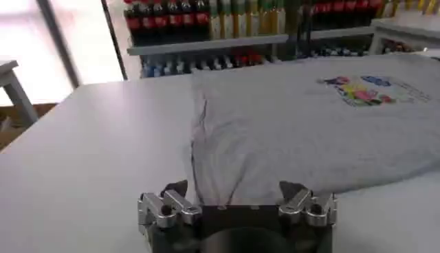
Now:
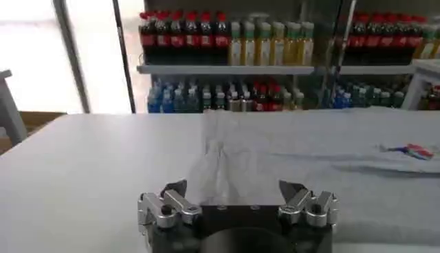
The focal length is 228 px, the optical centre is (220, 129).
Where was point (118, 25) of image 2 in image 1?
[105, 10]
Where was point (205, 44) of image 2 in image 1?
[187, 22]
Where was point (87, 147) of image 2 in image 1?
[108, 100]
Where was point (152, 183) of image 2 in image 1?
[159, 112]
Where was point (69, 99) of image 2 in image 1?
[63, 89]
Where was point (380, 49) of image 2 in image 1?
[347, 12]
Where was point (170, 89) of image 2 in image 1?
[160, 68]
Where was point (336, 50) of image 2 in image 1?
[305, 17]
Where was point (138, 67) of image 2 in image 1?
[128, 50]
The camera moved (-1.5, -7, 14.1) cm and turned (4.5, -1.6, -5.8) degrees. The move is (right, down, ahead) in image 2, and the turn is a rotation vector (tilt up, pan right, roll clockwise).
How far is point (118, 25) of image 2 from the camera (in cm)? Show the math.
In image 1: (105, 10)
Lens distortion: small
With the camera's turn undone = (105, 10) rotated by (-4.5, 1.6, 5.8) degrees = (128, 23)
Shift in x = 128 - 118 = 10 px
Pixels from centre = 128 - 220 = -92 px
Depth = (focal length * move right - pixels from centre * move ahead) / shift = (228 * (-1.5) - (-92) * 14.1) / 10 = (-342 - (-1297.2)) / 10 = 955.2 / 10 = 95.5 cm
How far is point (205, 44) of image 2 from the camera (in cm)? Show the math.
In image 1: (187, 22)
Lens distortion: small
With the camera's turn undone = (187, 22) rotated by (-4.5, 1.6, 5.8) degrees = (204, 41)
Shift in y = 41 - 44 = -3 px, too small to triangulate
Depth by eye ≈ 109.6 cm
